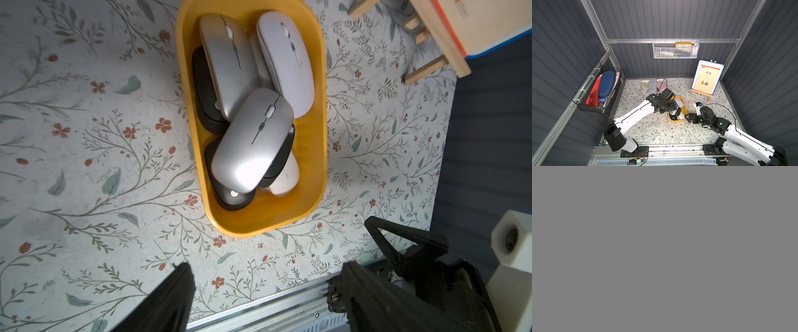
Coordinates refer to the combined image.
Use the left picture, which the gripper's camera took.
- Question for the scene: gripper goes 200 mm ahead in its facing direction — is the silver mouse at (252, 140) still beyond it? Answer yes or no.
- no
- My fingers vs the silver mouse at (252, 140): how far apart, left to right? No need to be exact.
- That's 0.01 m left.
